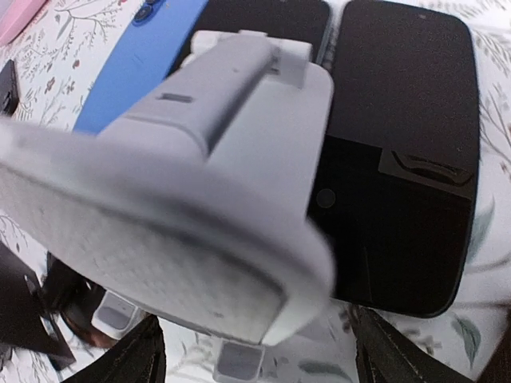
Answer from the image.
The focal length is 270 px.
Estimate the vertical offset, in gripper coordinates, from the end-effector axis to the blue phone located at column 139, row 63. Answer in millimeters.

Up by 96 mm.

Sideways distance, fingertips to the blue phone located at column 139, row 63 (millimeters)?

Left by 74 mm.

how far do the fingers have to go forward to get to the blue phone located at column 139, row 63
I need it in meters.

0.104 m.

